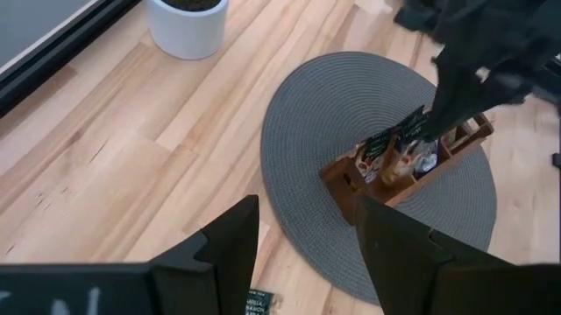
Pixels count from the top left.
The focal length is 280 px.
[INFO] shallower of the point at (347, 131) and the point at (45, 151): the point at (45, 151)
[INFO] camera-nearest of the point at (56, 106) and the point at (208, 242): the point at (208, 242)
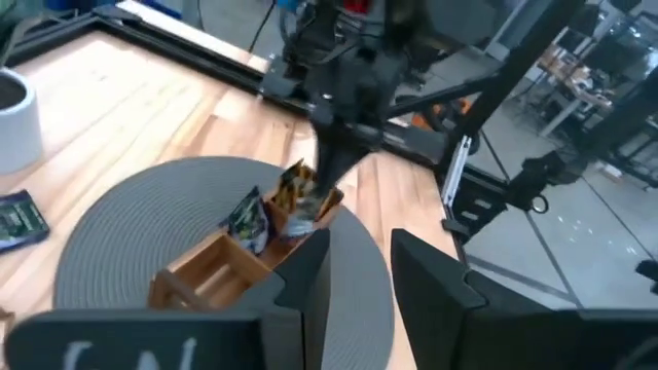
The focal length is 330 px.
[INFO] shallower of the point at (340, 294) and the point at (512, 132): the point at (340, 294)
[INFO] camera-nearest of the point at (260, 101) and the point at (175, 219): the point at (175, 219)
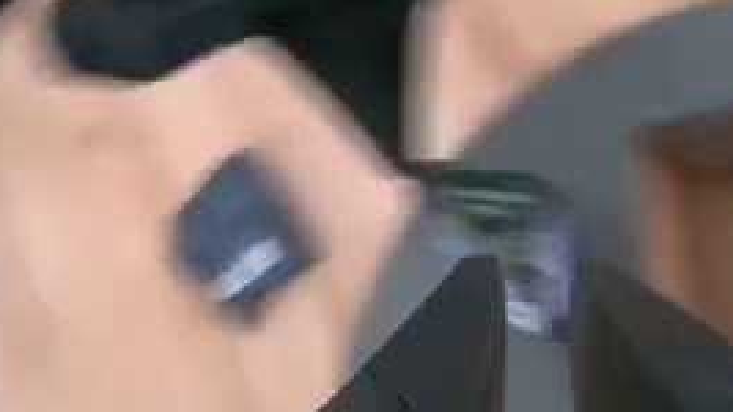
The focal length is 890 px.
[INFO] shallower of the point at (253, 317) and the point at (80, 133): the point at (253, 317)
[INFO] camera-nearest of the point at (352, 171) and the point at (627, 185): the point at (627, 185)
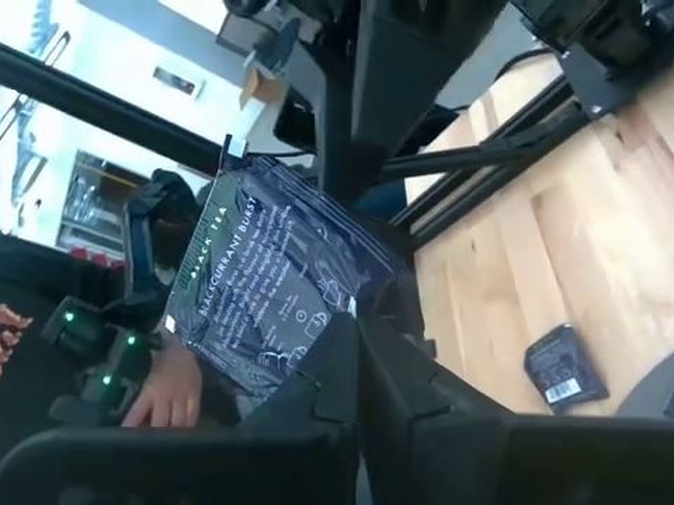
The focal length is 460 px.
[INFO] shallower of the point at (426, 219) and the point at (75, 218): the point at (426, 219)
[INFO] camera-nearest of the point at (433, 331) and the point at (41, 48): the point at (433, 331)
